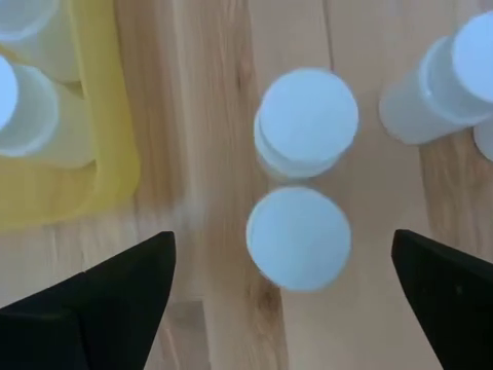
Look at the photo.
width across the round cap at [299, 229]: 3.7 centimeters.
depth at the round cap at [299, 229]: 11.8 centimeters.
